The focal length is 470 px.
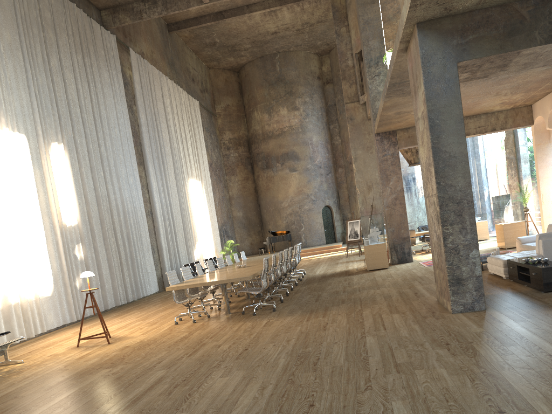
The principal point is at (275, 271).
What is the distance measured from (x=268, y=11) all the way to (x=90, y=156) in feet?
43.5

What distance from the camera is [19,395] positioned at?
5607mm

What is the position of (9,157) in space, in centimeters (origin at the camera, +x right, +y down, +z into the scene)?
(-558, -238, 991)

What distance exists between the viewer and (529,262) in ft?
24.8

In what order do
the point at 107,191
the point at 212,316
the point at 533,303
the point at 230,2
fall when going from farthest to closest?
the point at 230,2 > the point at 107,191 > the point at 212,316 > the point at 533,303

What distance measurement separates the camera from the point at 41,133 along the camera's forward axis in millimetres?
11015

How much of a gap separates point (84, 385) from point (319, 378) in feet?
9.63

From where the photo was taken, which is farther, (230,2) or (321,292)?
(230,2)

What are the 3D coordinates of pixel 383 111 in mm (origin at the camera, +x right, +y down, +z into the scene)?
(2488, -3702, 11014)

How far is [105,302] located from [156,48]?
40.5 feet

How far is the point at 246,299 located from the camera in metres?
11.2

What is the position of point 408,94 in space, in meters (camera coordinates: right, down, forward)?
(2.73, -3.64, 9.73)

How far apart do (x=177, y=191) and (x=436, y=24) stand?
14.6 m

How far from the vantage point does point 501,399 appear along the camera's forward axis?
3.45m

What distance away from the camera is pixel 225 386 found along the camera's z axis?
475 centimetres

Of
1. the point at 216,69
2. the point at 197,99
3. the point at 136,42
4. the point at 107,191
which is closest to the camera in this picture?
the point at 107,191

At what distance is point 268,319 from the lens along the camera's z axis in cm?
810

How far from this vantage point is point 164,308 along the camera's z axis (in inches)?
472

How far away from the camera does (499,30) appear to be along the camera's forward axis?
5994 mm

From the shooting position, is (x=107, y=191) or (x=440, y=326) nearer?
(x=440, y=326)

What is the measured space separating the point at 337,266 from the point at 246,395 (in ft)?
40.7

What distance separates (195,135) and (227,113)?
6401mm

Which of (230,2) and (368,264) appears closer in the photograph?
(368,264)
